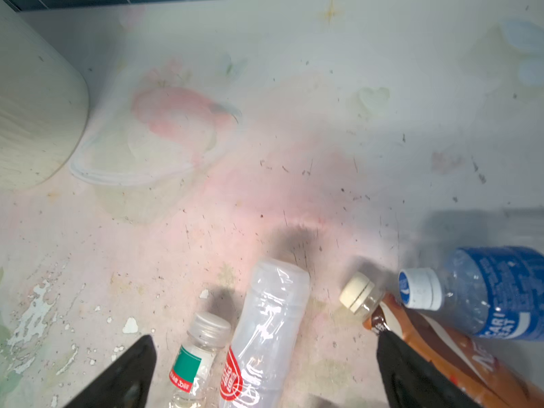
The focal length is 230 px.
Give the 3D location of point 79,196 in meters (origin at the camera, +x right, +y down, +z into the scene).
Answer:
(-0.285, -0.010, 0.329)

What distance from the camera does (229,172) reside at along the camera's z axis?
0.963 ft

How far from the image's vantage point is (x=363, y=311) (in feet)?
0.720

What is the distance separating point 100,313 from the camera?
0.278 m

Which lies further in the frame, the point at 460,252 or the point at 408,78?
the point at 408,78

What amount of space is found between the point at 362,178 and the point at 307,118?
97 millimetres

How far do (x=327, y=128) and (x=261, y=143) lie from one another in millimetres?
82

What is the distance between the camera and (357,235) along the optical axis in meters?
0.247

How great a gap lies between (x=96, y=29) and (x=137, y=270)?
0.419m

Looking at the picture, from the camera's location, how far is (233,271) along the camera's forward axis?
261 millimetres

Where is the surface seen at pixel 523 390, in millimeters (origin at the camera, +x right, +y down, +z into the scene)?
(166, 115, 152)

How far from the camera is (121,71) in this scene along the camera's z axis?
37.5 centimetres

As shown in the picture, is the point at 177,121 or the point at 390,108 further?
the point at 177,121

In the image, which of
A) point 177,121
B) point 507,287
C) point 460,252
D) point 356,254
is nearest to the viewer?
point 507,287

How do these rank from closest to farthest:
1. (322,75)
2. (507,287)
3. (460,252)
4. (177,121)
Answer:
(507,287) → (460,252) → (322,75) → (177,121)

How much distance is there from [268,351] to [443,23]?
39.3 centimetres

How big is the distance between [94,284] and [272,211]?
252 mm

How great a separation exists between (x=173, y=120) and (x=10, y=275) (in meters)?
0.319

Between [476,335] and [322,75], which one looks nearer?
[476,335]

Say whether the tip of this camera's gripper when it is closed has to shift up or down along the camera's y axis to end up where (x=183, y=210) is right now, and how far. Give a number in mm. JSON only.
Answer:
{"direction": "up", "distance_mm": 45}

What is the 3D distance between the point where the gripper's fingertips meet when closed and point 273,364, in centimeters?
11.4

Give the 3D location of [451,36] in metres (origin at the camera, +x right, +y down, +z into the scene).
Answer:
(0.210, -0.184, 0.286)

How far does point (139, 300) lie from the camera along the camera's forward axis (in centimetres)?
27.3

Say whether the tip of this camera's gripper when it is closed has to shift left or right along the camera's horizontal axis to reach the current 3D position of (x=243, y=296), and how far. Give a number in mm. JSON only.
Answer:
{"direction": "left", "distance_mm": 28}

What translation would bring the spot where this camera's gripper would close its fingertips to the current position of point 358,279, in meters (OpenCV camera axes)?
(0.084, 0.011, 0.122)

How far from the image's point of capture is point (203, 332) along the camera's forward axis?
8.54 inches

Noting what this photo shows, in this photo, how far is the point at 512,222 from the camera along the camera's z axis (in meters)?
0.226
